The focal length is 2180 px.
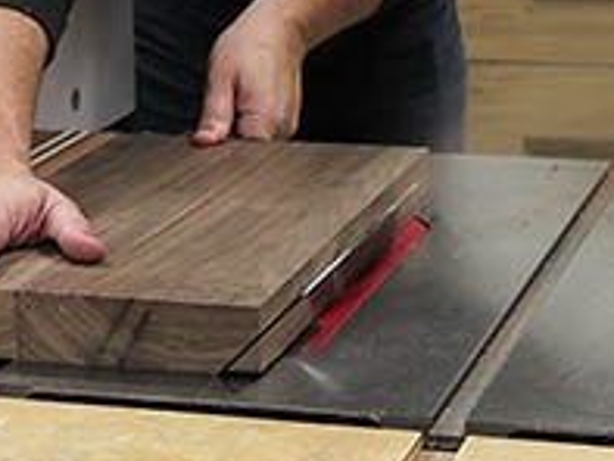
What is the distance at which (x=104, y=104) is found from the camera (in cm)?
192

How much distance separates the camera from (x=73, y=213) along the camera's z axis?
52.1 inches

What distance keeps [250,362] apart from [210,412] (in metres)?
0.06

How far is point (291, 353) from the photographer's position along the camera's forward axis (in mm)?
1253

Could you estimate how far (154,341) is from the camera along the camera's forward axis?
4.00 ft

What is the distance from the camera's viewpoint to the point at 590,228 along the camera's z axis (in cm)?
153

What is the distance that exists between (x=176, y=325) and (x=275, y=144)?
414 mm

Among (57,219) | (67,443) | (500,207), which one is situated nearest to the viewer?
(67,443)

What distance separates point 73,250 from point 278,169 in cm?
26

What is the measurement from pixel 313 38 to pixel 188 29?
0.33 m

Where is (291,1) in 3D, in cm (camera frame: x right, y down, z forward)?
(-1, -18, 170)

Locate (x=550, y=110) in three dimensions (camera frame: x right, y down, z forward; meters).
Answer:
(0.44, -0.22, 3.95)

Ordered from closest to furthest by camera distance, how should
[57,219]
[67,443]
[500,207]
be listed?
[67,443] < [57,219] < [500,207]

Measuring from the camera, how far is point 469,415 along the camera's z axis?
114 cm

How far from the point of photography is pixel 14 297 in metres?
1.24

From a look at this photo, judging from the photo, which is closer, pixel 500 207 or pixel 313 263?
pixel 313 263

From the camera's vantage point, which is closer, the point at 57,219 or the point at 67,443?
the point at 67,443

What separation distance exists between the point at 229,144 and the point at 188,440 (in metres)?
0.53

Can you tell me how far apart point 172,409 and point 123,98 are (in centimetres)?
84

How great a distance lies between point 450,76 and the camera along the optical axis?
2116mm

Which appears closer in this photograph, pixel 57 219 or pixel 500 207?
pixel 57 219

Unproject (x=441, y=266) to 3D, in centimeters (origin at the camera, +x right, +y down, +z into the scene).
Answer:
(9, 2, 143)

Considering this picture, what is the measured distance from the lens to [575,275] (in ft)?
4.60
